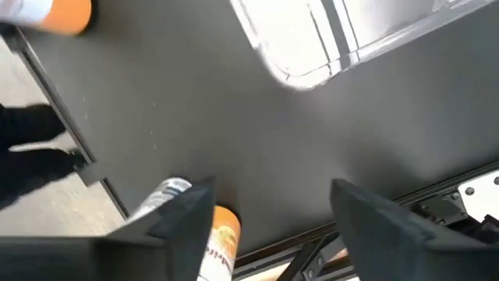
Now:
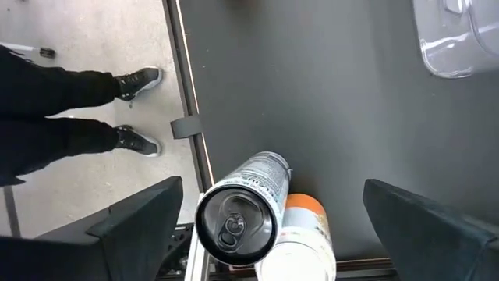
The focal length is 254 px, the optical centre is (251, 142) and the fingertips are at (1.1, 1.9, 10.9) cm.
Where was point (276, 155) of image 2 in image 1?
[176, 182]
